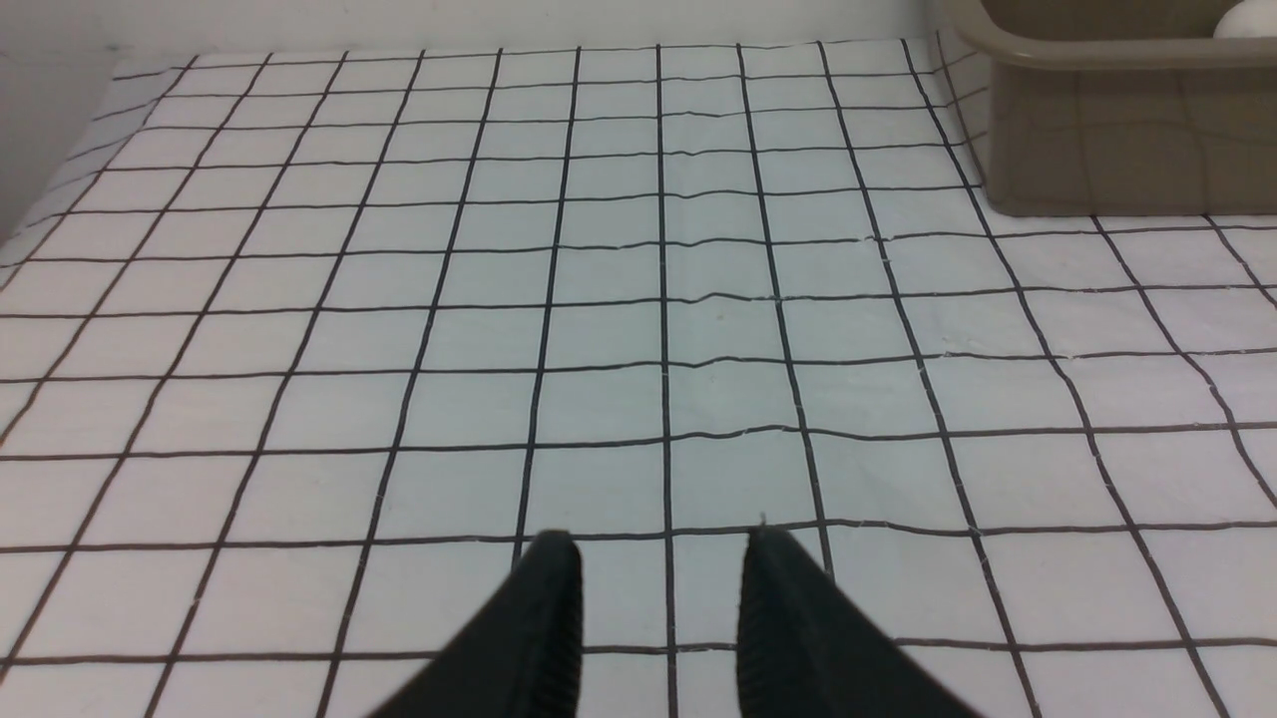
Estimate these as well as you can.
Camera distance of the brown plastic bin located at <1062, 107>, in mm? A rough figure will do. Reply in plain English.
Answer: The camera is 352 mm from the brown plastic bin located at <1062, 107>.
